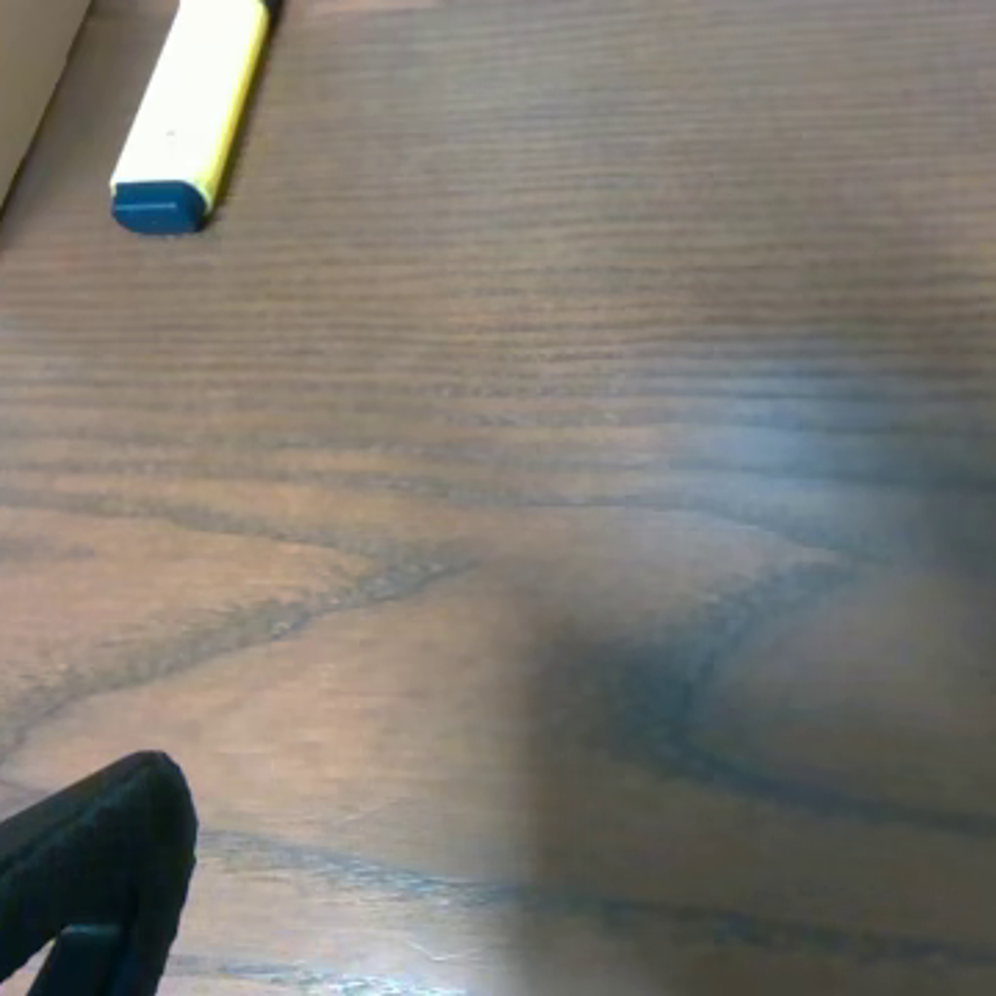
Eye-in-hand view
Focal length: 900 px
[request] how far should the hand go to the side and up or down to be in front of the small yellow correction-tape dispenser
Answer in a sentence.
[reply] Depth aside, aligning with the small yellow correction-tape dispenser needs a move of 118 millimetres left and 66 millimetres up.
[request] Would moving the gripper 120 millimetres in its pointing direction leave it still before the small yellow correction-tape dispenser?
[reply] yep
